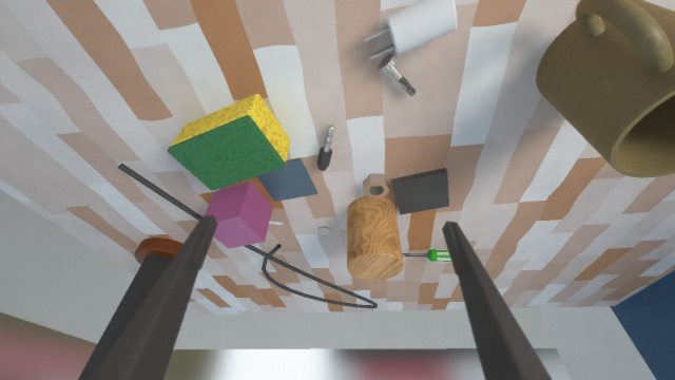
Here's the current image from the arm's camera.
Moving straight along its axis, the tool tip reaches the level of the sponge at (232, 144) after 4.1 in.
In camera coordinates, the bolt has a depth of 8.1 in.
The side-to-side move that centers the gripper on the charger at (417, 25) is 2.1 in to the right.
The gap between the jaw tips and the tile at (289, 182) is about 7.6 in.
Laterally, the sponge at (232, 144) lies away from the gripper tips by 3.3 in to the left.
